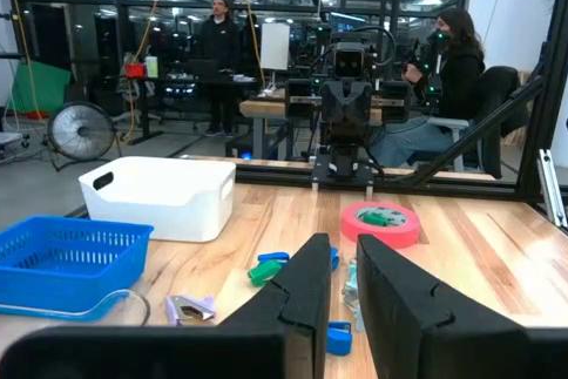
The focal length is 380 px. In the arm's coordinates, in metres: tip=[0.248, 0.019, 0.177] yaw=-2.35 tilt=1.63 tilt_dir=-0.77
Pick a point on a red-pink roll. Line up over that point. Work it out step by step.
Red-pink roll: at (399, 236)
Going straight down, the gripper lands: below the image
Error right in the image ≈ 0.120 m
Error up in the image ≈ 0.390 m
Image right, in the arm's axes = (cos(yaw), sin(yaw)) = (cos(-2.35), sin(-2.35)) = (-0.703, -0.711)
Image up, in the arm's axes = (-sin(yaw), cos(yaw)) = (0.711, -0.703)
Move = error right × image right + error up × image up = 0.120 × (-0.703, -0.711) + 0.390 × (0.711, -0.703) = (0.193, -0.359) m
Goal = tip + move = (0.248, 0.019) + (0.193, -0.359) = (0.441, -0.340) m
Length of the move = √(0.193² + (-0.359)²) = 0.408 m
Lined up before the move (within 0.02 m)? 0.408 ≥ 0.02, so no
